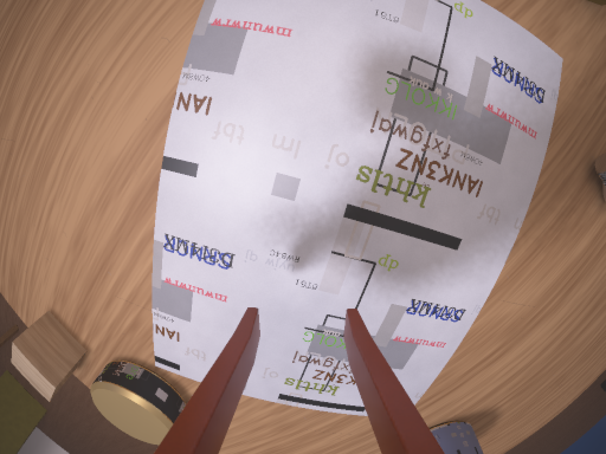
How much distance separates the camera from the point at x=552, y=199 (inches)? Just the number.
5.2
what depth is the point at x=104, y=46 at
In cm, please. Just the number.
11.3
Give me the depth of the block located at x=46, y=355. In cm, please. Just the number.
15.0
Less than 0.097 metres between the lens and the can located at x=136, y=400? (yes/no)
no
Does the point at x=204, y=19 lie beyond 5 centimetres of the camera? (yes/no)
yes
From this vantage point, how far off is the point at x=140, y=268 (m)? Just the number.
0.156
